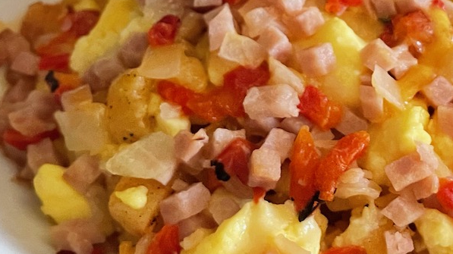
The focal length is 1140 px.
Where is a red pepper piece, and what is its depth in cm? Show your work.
Pixel: (303, 168)
Edges: (299, 211), (303, 127)
Size in pixels = √((303 - 299)² + (211 - 127)²) = 84 px
True size ≈ 2.0 cm
Depth = focal length · true size / size in pixels = 1140 · 2.0 / 84 = 27.1 cm
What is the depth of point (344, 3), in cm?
30.3
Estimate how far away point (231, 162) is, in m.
0.28
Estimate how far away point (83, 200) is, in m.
0.28
